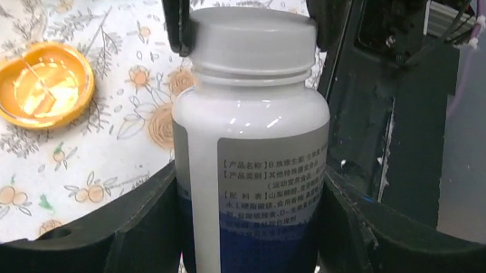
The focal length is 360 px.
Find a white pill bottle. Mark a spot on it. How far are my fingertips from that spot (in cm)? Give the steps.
Where the fingertips would meet: at (251, 169), depth ≈ 14.9 cm
White pill bottle: at (250, 127), depth ≈ 9.3 cm
Forward = object depth − fingertip depth = 9.3 − 14.9 = -5.6 cm
Right of the fingertips ≈ 0.0 cm
Down from the fingertips ≈ -1.8 cm
Straight-line distance = √(forward² + right² + down²) = √((-5.6)² + 0.0² + (-1.8)²) = 5.9 cm
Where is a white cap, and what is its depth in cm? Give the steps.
Location: (240, 41)
Opposite edges: (195, 39), (315, 43)
Size in pixels = √((315 − 195)² + (43 − 39)²) = 120 px
Actual size ≈ 3.3 cm
Depth = focal length × actual size / size in pixels = 360 × 3.3 / 120 = 9.9 cm
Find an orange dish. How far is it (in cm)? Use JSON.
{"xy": [41, 89], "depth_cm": 28.2}
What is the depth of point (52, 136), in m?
0.273
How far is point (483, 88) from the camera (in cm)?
37.4
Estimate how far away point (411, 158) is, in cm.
32.3
